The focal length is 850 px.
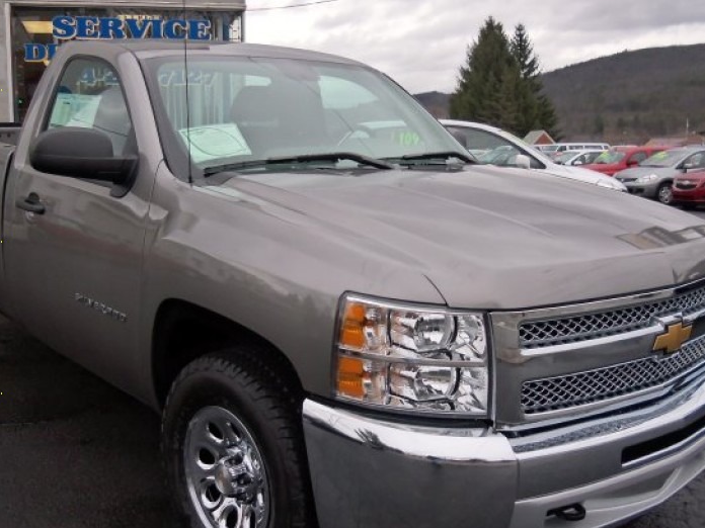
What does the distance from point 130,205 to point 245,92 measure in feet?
2.68

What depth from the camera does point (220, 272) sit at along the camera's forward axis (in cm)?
279

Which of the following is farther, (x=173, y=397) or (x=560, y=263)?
(x=173, y=397)

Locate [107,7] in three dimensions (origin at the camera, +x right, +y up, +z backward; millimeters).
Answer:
(-3282, 3445, -11331)

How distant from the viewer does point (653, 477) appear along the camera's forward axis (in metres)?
2.62

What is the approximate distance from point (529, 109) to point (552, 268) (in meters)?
76.9

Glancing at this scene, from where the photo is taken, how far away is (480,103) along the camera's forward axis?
7995cm

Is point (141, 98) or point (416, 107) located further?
point (416, 107)

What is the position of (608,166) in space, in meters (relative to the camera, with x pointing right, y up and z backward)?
(8.02, 3.07, -27.34)

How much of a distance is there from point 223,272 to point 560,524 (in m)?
1.28

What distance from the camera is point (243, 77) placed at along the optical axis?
390cm

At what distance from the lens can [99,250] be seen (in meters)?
3.43

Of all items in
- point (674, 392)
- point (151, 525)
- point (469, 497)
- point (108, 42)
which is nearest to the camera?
point (469, 497)

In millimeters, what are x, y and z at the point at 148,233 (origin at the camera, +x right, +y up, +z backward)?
(-767, 116, -3172)

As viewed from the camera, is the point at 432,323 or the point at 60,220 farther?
the point at 60,220

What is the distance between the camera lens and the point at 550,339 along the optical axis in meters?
2.46

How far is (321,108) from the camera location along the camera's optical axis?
3920mm

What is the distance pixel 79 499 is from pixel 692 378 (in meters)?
2.49

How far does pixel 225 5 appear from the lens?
11.5 m

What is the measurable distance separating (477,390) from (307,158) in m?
1.52

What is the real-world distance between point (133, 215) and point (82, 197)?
0.45 metres

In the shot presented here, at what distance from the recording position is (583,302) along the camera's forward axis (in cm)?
249

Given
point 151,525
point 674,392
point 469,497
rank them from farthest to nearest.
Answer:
point 151,525 > point 674,392 > point 469,497
